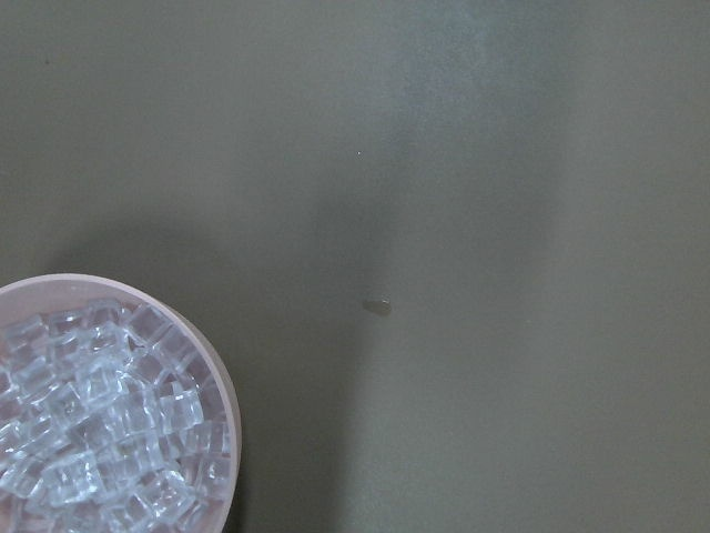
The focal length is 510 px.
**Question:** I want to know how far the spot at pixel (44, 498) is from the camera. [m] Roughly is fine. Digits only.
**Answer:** 0.32

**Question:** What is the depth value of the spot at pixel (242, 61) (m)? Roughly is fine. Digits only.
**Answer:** 0.40

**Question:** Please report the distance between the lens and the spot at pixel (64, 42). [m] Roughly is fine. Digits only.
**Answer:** 0.41

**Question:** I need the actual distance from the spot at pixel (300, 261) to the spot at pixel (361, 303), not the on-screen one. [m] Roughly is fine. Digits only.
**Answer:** 0.06

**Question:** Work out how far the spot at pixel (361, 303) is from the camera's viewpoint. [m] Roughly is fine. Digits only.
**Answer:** 0.38

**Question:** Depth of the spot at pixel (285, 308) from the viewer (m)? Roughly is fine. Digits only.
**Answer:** 0.38

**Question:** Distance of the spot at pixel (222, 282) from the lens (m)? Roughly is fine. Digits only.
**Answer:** 0.39

